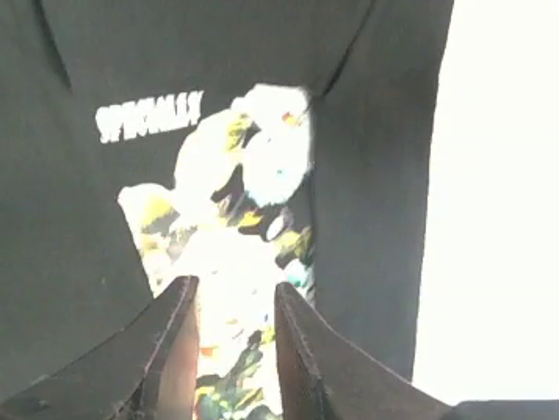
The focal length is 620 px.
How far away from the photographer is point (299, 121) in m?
0.28

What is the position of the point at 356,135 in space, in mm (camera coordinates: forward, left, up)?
(306, -37, 36)

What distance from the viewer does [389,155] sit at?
1.064 feet

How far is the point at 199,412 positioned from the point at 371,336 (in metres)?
0.11

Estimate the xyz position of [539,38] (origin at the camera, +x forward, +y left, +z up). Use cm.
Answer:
(36.7, -15.1, 10.0)

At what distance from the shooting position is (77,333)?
0.25 metres

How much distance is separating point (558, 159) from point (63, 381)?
1.328 feet

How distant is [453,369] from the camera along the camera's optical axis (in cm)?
42.8

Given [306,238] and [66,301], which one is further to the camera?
[306,238]

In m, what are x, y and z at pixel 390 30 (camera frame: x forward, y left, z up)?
(0.298, -0.053, 0.086)

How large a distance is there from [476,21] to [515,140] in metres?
0.09

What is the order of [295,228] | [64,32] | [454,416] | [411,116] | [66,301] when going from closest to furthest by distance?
[454,416] → [64,32] → [66,301] → [295,228] → [411,116]

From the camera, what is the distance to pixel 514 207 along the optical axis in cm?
40.8

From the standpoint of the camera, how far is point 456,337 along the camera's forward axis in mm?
418

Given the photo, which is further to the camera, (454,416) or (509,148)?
(509,148)

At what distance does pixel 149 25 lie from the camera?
22.7 centimetres

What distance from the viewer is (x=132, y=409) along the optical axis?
0.232 feet

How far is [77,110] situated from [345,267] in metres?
0.17

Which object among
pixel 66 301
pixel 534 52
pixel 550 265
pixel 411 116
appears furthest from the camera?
pixel 550 265

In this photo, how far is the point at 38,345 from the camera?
23.9cm

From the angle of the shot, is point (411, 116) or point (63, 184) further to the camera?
point (411, 116)

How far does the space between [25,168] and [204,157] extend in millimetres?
73

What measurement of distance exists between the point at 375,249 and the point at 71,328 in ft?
0.55
